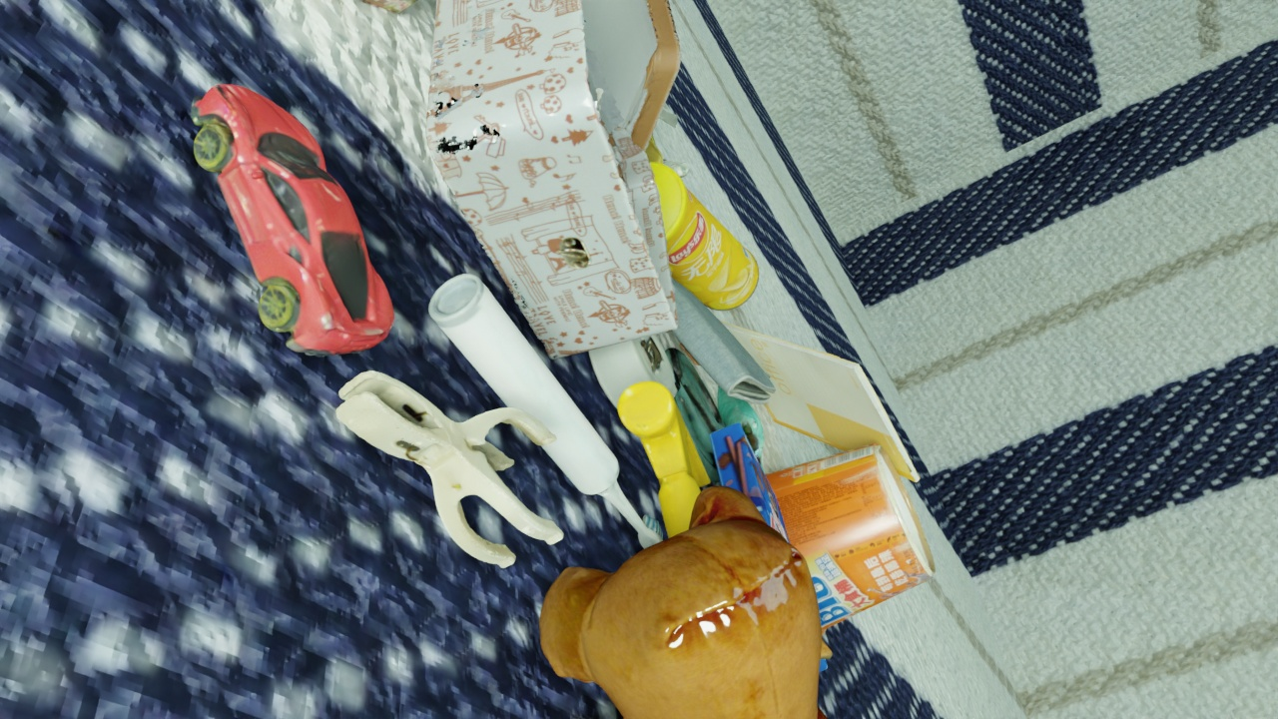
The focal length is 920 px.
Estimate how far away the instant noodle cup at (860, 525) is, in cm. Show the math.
Edges: (821, 459), (877, 604)
Real size across the view ≈ 13.4 cm
Size in pixels = sqrt((877 - 821)^2 + (604 - 459)^2) = 155 px
Depth = focal length * real size / size in pixels = 920 * 13.4 / 155 = 79.5 cm
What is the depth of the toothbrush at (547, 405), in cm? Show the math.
Edges: (443, 282), (658, 542)
Real size across the view ≈ 16.8 cm
Size in pixels = sqrt((658 - 443)^2 + (542 - 282)^2) = 337 px
Depth = focal length * real size / size in pixels = 920 * 16.8 / 337 = 45.9 cm
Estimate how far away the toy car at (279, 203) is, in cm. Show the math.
Edges: (230, 83), (343, 354)
Real size across the view ≈ 10.5 cm
Size in pixels = sqrt((343 - 230)^2 + (354 - 83)^2) = 294 px
Depth = focal length * real size / size in pixels = 920 * 10.5 / 294 = 32.9 cm
